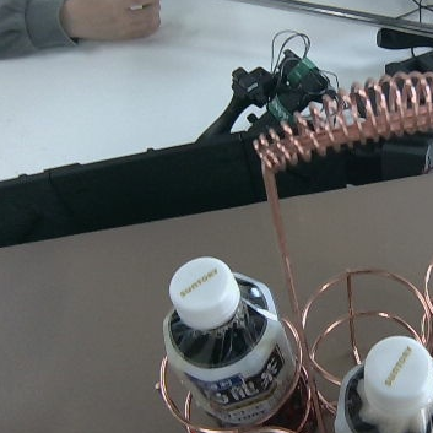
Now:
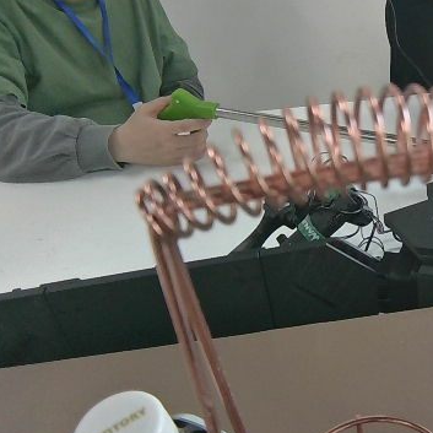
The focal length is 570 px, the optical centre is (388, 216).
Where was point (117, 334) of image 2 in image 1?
[117, 210]
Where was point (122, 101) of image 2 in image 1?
out of view
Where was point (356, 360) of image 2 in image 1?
[333, 225]
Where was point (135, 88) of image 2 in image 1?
out of view
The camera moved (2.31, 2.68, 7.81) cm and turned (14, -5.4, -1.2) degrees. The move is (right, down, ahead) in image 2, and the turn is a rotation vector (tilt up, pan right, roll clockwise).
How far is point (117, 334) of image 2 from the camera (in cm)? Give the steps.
Match in image 1: (117, 210)
Lens distortion: small
With the camera's turn undone = (117, 210) rotated by (-14, 5.4, 1.2) degrees = (173, 344)
Shift in x = 173 − 117 = 56 px
Pixels from centre = 173 − 388 = -215 px
Depth = (focal length × move right − pixels from centre × move ahead) ÷ shift = (570 × 2.31 − (-215) × 7.81) ÷ 56 = (1316.7 − (-1679.15)) ÷ 56 = 2995.85 ÷ 56 = 53.5 cm
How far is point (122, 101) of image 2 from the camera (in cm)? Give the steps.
Match in image 1: out of view, so can't triangulate
Depth by eye ≈ 119.3 cm
